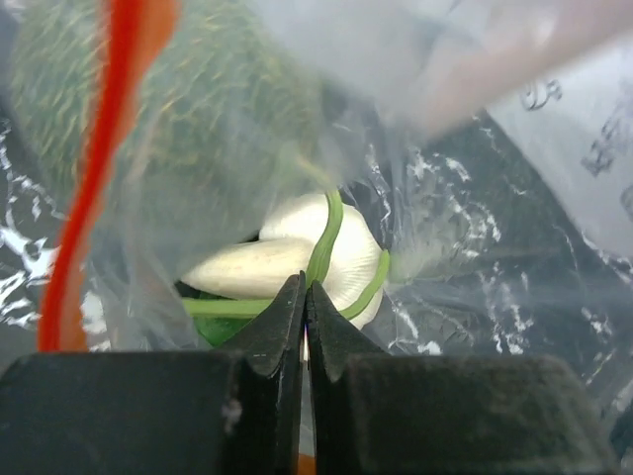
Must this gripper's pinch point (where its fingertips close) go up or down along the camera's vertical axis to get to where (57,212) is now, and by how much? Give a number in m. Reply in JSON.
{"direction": "up", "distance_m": 0.034}

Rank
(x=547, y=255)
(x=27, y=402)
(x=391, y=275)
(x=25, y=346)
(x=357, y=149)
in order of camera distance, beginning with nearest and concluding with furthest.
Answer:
(x=27, y=402), (x=25, y=346), (x=391, y=275), (x=357, y=149), (x=547, y=255)

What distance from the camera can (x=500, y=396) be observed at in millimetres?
31

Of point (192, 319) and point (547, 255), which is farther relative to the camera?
point (547, 255)

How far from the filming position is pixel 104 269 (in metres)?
0.201

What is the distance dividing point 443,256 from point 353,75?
0.153m

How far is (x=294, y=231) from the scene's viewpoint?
22.0 cm

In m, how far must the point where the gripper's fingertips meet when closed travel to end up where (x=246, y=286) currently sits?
0.057

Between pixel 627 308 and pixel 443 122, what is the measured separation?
0.785ft

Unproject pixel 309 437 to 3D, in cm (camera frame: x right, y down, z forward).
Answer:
(0.0, 11.2, 21.8)

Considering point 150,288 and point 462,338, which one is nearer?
point 150,288

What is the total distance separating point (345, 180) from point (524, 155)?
18.6 centimetres

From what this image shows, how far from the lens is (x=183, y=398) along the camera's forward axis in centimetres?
3.1

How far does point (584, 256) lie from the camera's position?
34.2 cm

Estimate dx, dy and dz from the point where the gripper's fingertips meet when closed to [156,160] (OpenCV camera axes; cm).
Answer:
(-7.7, -6.0, 4.9)

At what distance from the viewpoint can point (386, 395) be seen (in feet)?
0.103

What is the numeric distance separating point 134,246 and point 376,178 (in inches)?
6.64

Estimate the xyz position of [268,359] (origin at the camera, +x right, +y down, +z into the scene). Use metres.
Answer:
(-0.008, 0.023, 0.075)

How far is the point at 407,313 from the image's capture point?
0.262 meters

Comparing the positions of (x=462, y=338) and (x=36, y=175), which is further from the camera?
(x=462, y=338)

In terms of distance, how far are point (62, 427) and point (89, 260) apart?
0.194 m

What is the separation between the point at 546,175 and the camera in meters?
0.350

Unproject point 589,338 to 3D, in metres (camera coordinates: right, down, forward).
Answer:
(0.234, 0.083, 0.320)

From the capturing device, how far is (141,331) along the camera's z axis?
0.199 metres

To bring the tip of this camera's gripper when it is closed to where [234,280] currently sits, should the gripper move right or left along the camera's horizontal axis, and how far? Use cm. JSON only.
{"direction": "left", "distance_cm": 3.6}

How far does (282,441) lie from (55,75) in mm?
206

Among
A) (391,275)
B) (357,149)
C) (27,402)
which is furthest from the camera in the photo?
(357,149)
